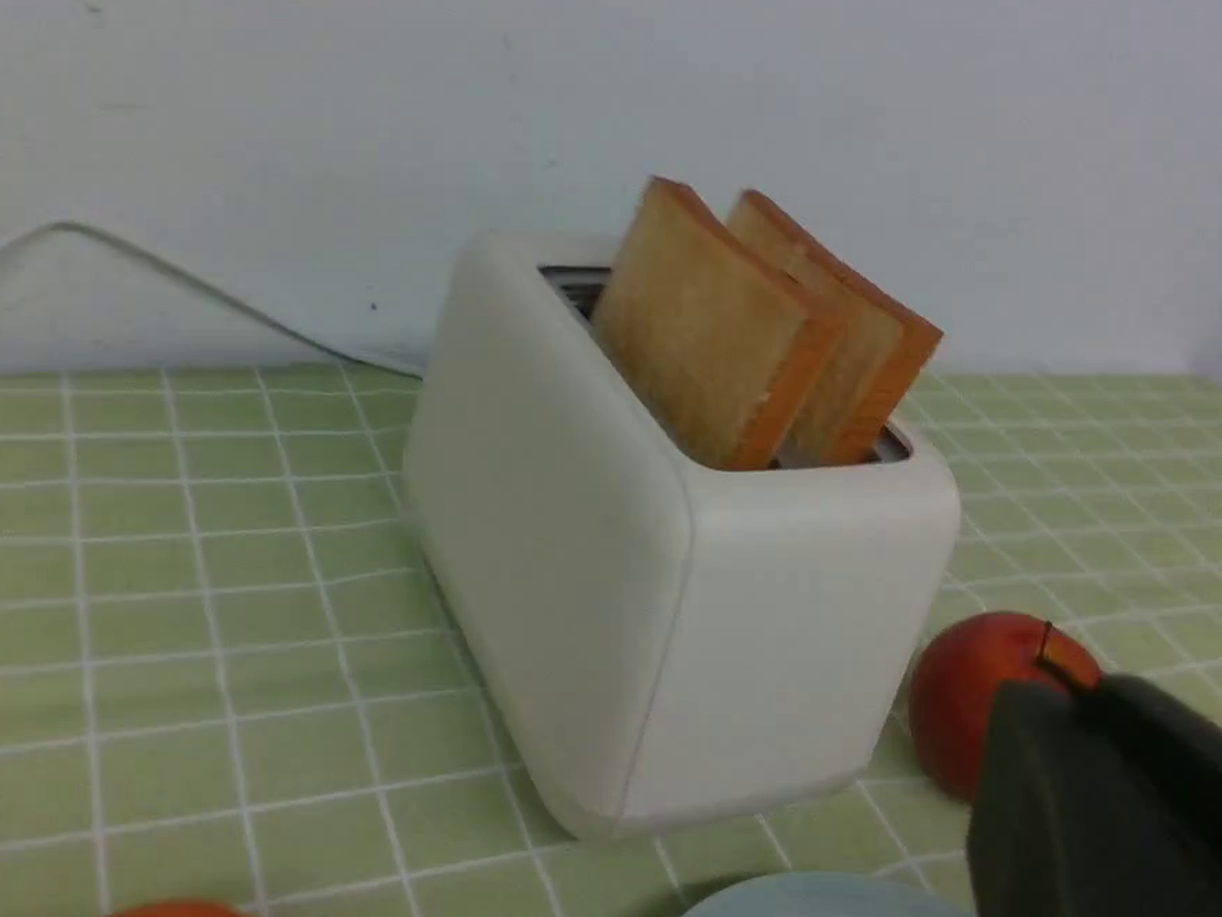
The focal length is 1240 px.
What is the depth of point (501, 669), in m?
0.493
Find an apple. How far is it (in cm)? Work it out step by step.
Position in the image: (985, 649)
Endpoints: (917, 753), (1051, 624)
Apparent size = sqrt((1051 - 917)^2 + (753 - 624)^2) = 186 px
Real size ≈ 7.9 cm
Depth = focal length * real size / apparent size = 1240 * 7.9 / 186 = 52.7 cm
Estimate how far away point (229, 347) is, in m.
0.703
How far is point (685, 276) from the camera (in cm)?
45.9
